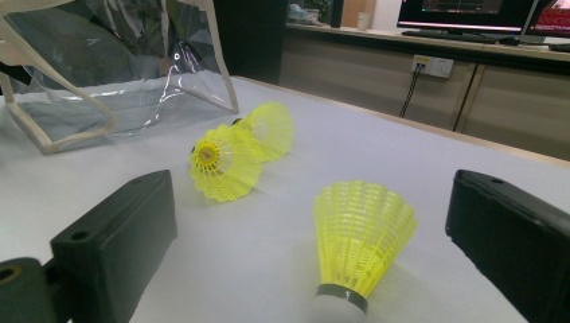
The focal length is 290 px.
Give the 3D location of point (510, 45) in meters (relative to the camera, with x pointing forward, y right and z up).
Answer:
(1.293, 1.005, 0.517)

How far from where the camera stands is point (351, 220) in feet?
0.54

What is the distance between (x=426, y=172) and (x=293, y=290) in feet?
0.71

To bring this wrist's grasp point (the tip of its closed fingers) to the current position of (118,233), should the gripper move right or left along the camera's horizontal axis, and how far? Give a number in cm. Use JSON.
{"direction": "left", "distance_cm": 4.2}

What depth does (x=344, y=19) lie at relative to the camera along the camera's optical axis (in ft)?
5.89

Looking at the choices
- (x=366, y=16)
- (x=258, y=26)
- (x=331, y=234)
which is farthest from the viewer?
(x=366, y=16)

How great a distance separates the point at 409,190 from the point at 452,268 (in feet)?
0.32

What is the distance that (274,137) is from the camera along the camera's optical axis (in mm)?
337

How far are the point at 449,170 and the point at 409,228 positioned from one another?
0.19m

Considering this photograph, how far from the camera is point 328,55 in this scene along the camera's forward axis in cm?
167.2

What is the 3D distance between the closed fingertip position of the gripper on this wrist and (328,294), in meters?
0.07

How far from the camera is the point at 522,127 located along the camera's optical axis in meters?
1.26

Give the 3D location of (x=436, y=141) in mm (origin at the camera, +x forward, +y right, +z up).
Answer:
(394, 205, 26)

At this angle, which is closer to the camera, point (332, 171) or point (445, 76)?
point (332, 171)

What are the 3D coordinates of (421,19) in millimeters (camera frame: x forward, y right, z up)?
(1547, 728, 755)

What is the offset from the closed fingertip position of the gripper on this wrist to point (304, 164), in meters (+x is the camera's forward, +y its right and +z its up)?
(0.204, 0.012, 0.002)

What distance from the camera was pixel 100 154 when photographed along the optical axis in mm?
307

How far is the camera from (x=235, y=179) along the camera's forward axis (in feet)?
0.87

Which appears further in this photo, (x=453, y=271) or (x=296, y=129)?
(x=296, y=129)

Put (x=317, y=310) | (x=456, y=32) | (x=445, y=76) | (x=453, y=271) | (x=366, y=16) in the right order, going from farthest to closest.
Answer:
(x=366, y=16)
(x=456, y=32)
(x=445, y=76)
(x=453, y=271)
(x=317, y=310)

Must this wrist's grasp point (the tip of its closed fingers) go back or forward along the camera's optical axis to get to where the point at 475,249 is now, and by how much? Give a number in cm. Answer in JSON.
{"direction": "back", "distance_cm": 3.1}

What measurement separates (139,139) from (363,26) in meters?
1.64

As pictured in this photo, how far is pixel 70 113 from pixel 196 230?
1.013ft

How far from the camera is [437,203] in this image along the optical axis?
0.27 metres

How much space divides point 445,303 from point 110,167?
29.9 cm

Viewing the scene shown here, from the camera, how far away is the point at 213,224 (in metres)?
0.22

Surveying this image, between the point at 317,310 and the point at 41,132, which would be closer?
the point at 317,310
